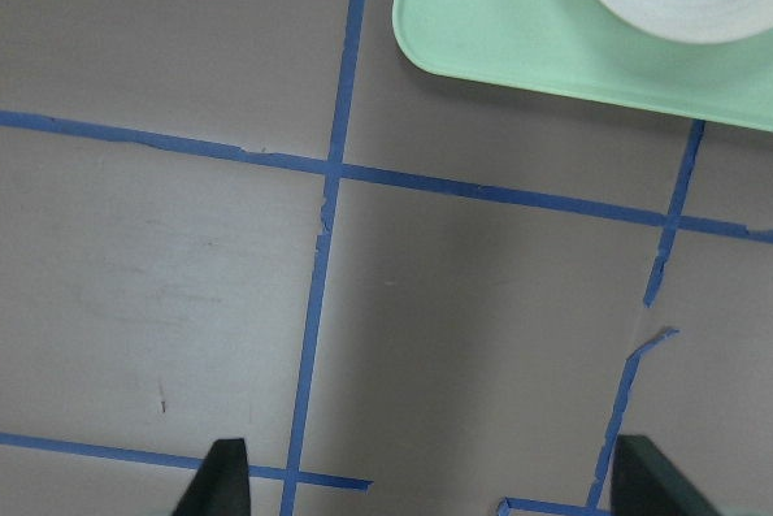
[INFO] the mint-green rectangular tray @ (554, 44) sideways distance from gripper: 9.0 centimeters right
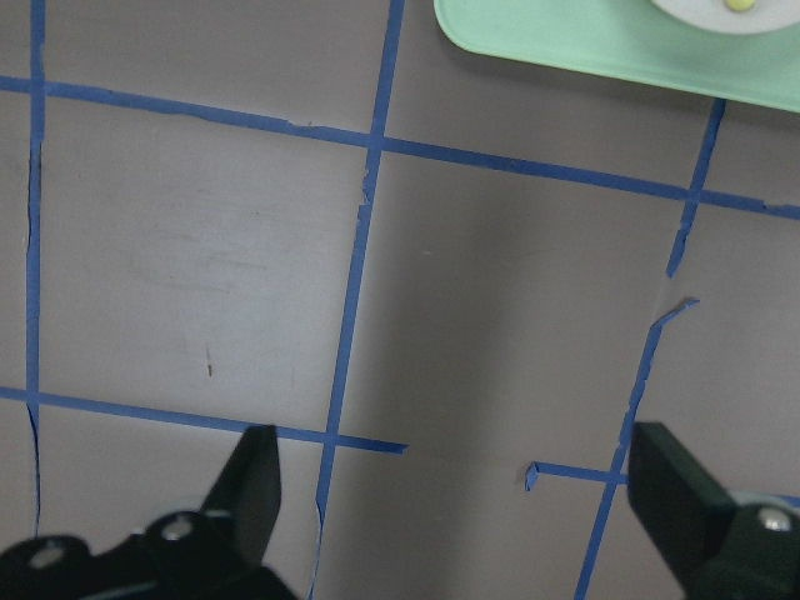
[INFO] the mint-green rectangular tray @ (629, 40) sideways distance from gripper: 13.1 centimeters right
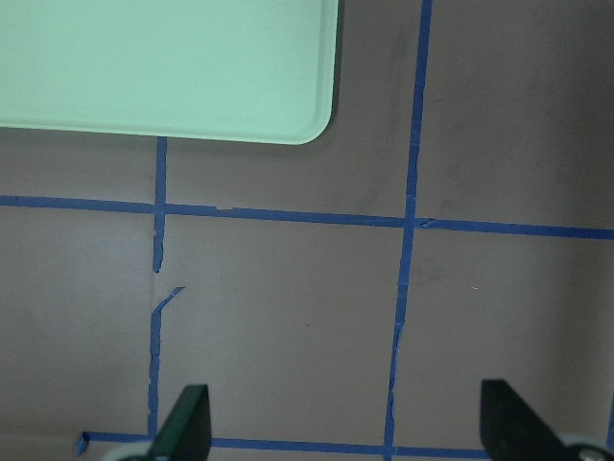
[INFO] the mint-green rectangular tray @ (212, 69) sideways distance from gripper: 10.4 centimeters left
